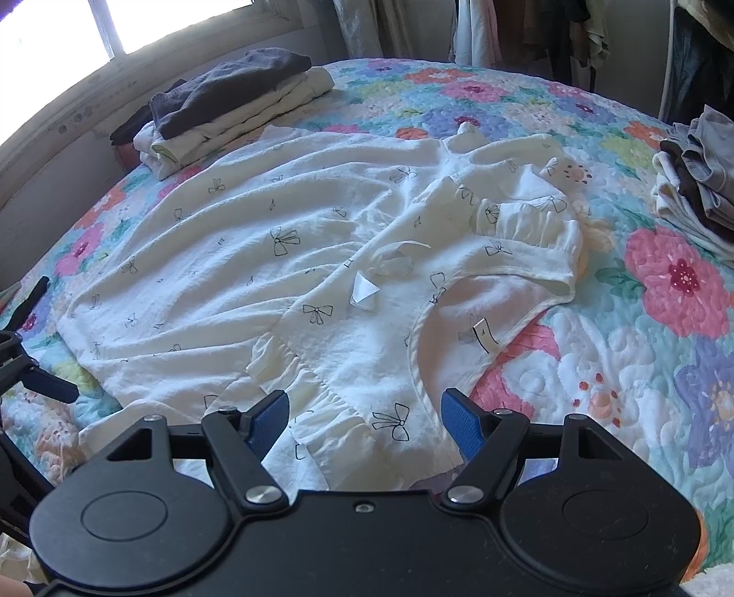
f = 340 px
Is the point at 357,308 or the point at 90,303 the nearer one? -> point at 357,308
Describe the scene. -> A white garment with a bow print is spread out on a bed with a colorful floral cover. Stacks of folded fabric sit on both sides, and more clothes hang in the background. Light comes in through a window at the upper left, and black gripper parts are in the foreground.
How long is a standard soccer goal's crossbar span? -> A standard soccer goal is 7.32 meters (8 yards) wide between the posts.
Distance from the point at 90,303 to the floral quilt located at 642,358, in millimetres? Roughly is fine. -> 689
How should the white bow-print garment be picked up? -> Grasp it gently by both shoulders and lift slowly so the thin fabric doesn't snag or stretch.
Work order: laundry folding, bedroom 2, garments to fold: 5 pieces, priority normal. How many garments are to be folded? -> 5 pieces
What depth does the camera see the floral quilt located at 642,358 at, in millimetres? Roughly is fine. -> 225
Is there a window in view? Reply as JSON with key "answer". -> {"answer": "yes"}
